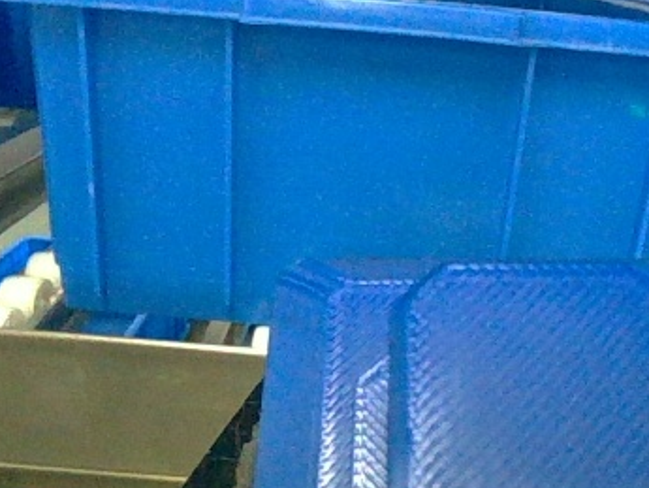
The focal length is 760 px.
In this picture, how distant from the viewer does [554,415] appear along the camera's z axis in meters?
0.062

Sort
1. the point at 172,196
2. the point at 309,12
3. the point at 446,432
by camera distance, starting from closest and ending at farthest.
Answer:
1. the point at 446,432
2. the point at 309,12
3. the point at 172,196

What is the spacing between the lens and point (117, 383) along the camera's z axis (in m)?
0.340

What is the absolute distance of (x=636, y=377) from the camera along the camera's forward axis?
0.063 m

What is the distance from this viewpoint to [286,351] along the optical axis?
0.071 metres

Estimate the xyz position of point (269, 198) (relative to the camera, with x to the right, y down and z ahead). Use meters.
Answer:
(-0.026, -0.022, 0.372)

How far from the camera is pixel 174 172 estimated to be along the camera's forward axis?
0.372 metres

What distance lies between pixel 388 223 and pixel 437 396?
311mm

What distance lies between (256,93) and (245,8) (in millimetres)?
39

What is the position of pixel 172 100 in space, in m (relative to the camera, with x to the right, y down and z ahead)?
(-0.070, -0.066, 0.358)

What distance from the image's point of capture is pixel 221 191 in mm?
373

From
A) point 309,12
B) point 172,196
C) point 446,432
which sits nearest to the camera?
point 446,432

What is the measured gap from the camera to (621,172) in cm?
35.2

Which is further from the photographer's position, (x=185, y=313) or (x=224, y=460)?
(x=185, y=313)

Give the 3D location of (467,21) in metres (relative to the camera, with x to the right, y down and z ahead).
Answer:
(0.062, -0.096, 0.321)

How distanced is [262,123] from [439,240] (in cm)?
10.2

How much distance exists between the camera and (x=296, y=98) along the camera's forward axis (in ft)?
1.152

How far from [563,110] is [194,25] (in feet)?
0.561

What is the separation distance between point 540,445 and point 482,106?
30.0 cm

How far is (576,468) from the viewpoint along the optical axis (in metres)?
0.059

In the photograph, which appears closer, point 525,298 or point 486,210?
point 525,298

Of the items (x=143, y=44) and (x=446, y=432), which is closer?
(x=446, y=432)

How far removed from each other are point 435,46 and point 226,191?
12.0cm
